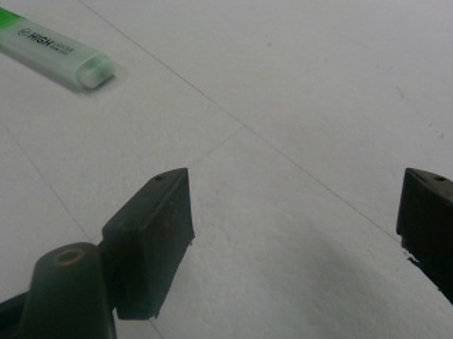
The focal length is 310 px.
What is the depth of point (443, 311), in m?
0.120
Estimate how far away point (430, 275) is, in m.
0.085
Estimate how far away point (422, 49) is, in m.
0.213
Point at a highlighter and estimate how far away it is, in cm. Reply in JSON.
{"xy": [49, 50], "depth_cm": 18.1}
